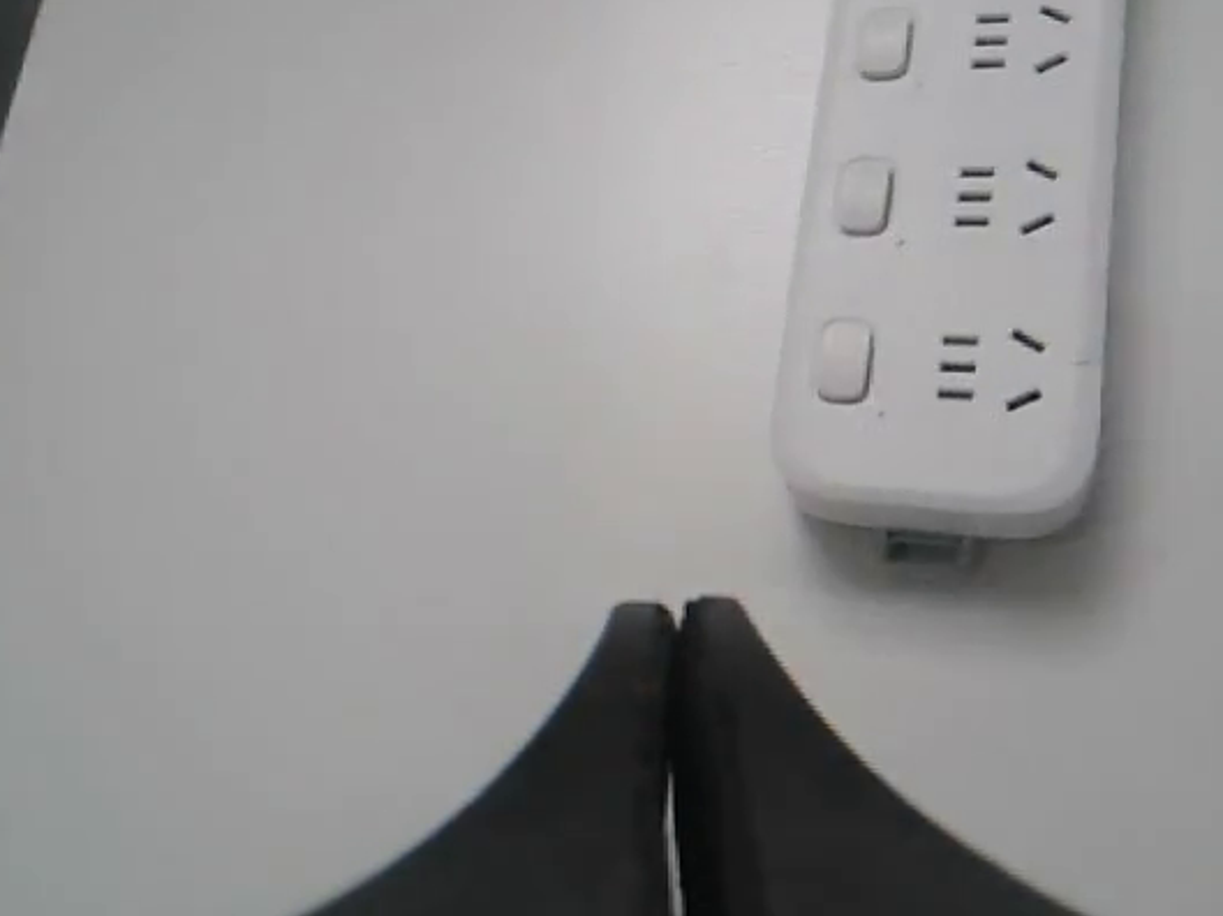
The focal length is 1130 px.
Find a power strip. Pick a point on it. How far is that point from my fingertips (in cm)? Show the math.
Where the fingertips would meet: pixel (686, 728), depth ≈ 12.0 cm
Power strip: pixel (939, 382), depth ≈ 24.9 cm
Forward = object depth − fingertip depth = 24.9 − 12.0 = 12.9 cm
Right of the fingertips ≈ 5.7 cm
Down from the fingertips ≈ -4.1 cm
Distance = √(forward² + right² + down²) = √(12.9² + 5.7² + (-4.1)²) = 14.7 cm
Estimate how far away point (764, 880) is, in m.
0.067
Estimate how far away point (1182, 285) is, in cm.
27.8
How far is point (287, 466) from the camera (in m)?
0.342
